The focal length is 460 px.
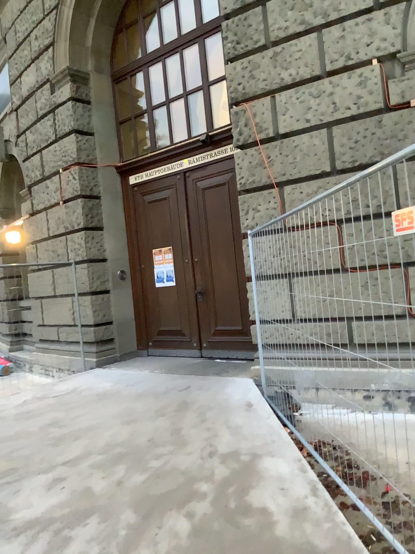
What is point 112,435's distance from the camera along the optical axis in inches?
157

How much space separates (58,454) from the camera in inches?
145

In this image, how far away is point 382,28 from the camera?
449 cm

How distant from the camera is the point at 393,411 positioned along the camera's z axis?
221cm

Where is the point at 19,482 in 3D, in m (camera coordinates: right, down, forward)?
(-1.32, 1.50, 3.25)

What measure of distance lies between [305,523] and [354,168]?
3.33m

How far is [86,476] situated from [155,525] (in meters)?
0.90

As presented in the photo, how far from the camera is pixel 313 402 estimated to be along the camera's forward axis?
318 centimetres

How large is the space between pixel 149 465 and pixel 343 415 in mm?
1508

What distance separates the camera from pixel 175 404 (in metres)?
4.66

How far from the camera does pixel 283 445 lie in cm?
344

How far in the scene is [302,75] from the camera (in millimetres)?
4918

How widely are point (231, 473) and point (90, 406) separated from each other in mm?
2201

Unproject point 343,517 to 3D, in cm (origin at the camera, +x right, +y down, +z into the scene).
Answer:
(84, 151, 281)

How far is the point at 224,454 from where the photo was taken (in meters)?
3.41

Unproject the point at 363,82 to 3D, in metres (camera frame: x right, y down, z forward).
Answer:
(1.57, -1.88, 4.59)
